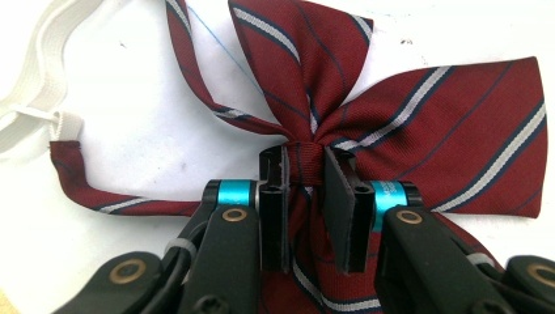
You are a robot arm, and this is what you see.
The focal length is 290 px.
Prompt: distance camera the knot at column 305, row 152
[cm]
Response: Around 8.9 centimetres.

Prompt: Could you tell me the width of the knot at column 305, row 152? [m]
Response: 0.011 metres

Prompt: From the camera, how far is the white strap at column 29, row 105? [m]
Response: About 0.123 metres.

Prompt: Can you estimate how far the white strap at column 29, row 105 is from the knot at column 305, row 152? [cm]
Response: Close to 12.3 centimetres.

